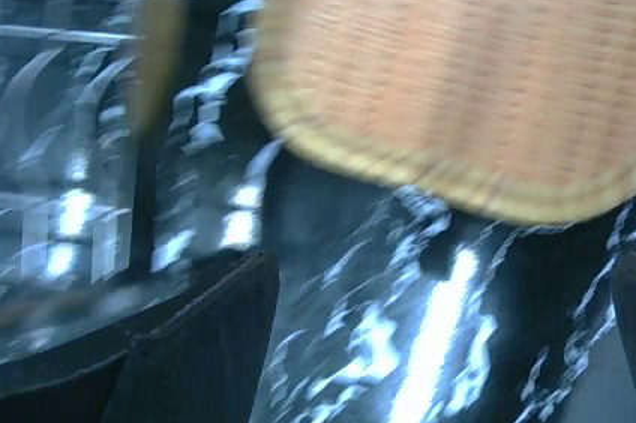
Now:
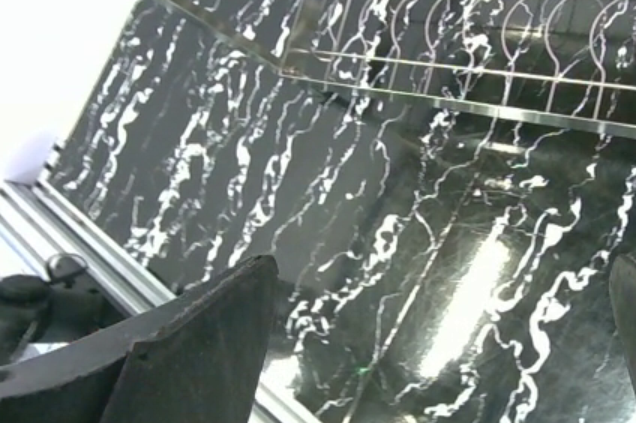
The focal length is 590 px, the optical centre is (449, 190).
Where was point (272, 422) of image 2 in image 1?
out of view
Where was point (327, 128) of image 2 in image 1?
out of view
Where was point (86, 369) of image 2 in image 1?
on the gripper
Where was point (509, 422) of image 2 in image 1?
out of view
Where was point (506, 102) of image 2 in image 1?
out of view
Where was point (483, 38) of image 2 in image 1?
out of view
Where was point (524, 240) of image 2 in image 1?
hidden
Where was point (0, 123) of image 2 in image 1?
out of view
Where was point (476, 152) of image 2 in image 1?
out of view
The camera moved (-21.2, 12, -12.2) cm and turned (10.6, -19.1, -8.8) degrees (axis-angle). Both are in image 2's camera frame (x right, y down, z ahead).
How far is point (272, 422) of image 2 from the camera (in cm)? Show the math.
In image 1: out of view, so can't triangulate
Estimated depth ≈ 56.7 cm
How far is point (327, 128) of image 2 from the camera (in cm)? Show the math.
In image 1: out of view, so can't triangulate
Estimated depth ≈ 61.5 cm
